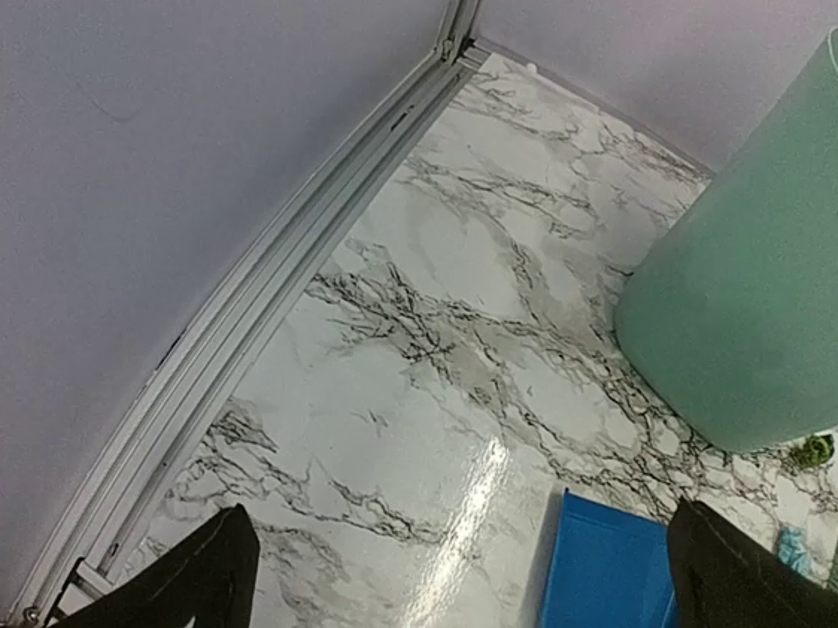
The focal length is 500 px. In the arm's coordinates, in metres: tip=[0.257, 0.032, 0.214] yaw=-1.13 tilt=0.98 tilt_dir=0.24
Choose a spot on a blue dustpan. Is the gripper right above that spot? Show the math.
Blue dustpan: pixel (609, 575)
Spot straight below the gripper: (368, 540)
Gap right in the picture ≈ 0.159 m
Gap up in the picture ≈ -0.029 m
Picture right, in the arm's axes = (cos(yaw), sin(yaw)) = (cos(-1.13), sin(-1.13)) = (0.427, -0.904)
Picture up, in the arm's axes = (-sin(yaw), cos(yaw)) = (0.904, 0.427)
Move = gap right × picture right + gap up × picture up = 0.159 × (0.427, -0.904) + (-0.029) × (0.904, 0.427) = (0.042, -0.156) m
Goal = tip + move = (0.257, 0.032) + (0.042, -0.156) = (0.299, -0.124) m
Distance to move = √(0.042² + (-0.156)²) = 0.162 m
Lined up (within 0.02 m)? 0.162 ≥ 0.02, so no
